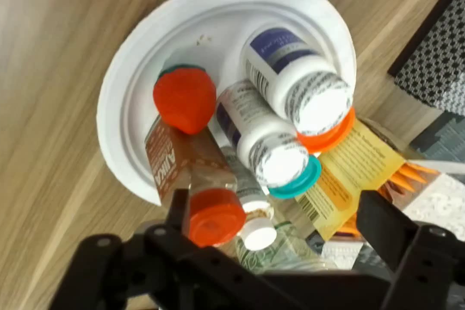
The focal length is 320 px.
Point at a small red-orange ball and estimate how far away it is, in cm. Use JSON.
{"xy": [184, 97], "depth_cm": 20.9}
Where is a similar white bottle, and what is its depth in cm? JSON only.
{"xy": [257, 125], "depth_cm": 21.6}
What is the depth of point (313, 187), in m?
0.34
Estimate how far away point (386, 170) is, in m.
0.27
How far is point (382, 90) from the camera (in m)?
0.32
